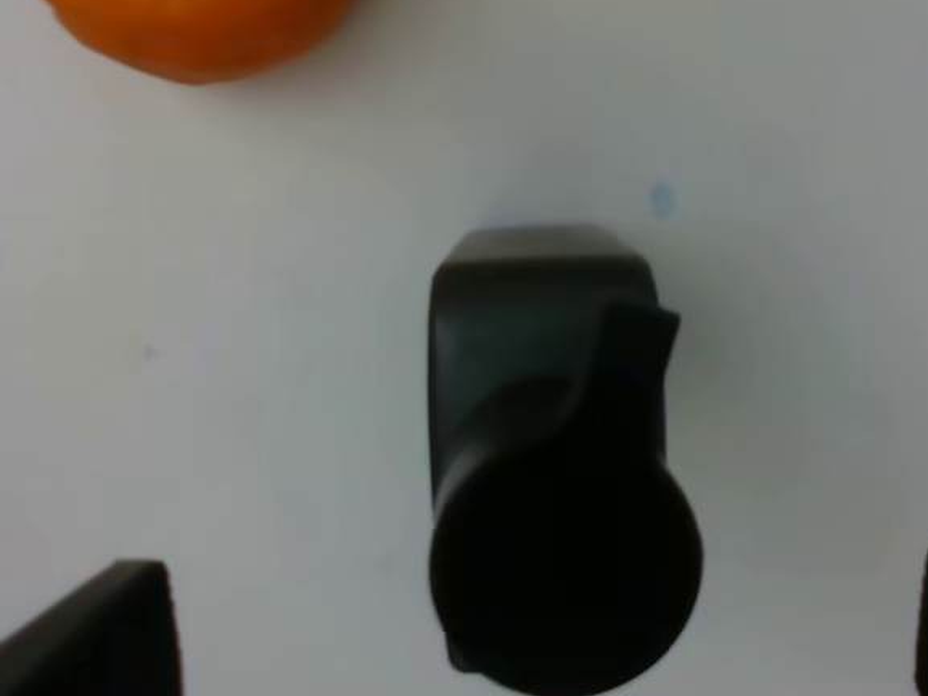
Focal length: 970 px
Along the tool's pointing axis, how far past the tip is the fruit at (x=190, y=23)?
The fruit at (x=190, y=23) is 3.7 in ahead.
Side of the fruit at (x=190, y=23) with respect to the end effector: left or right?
Left, no doubt.
